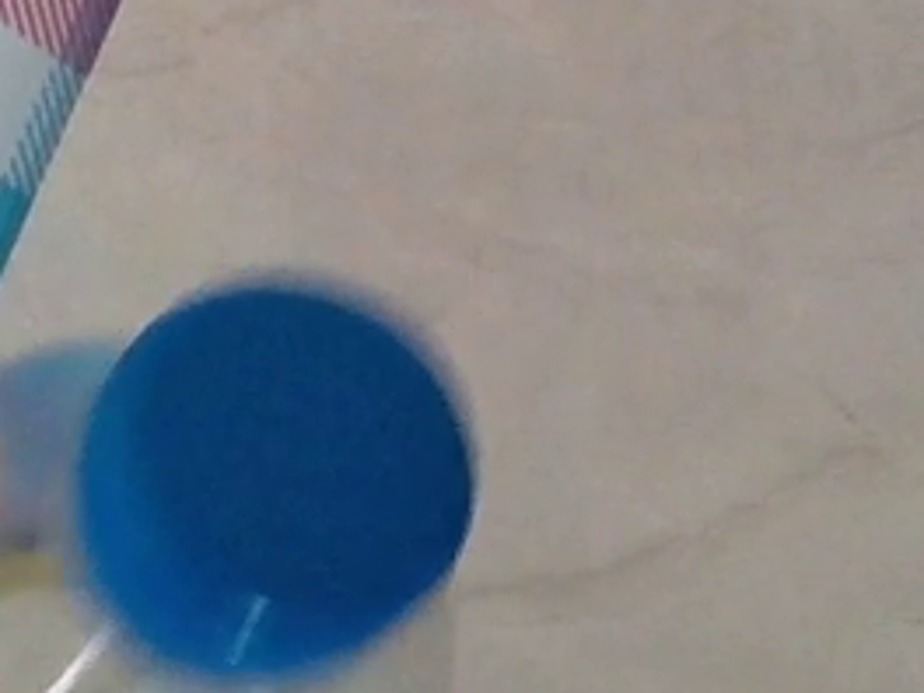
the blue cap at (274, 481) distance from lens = 0.10 m
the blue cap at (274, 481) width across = 0.03 m
